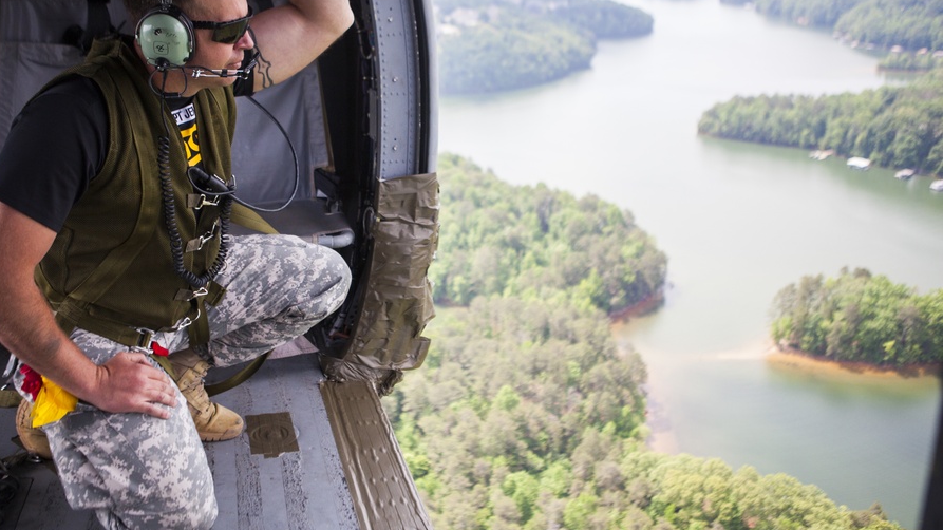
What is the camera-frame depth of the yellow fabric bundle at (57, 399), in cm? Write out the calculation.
Edge pixels: (47, 378), (33, 427)
Actual size parallel to the image plane ≈ 9.9 cm
Apparent size = √((47 - 33)² + (427 - 378)²) = 51 px
Focal length ≈ 750 px
Distance = focal length · actual size / apparent size = 750 · 9.9 / 51 = 145.6 cm
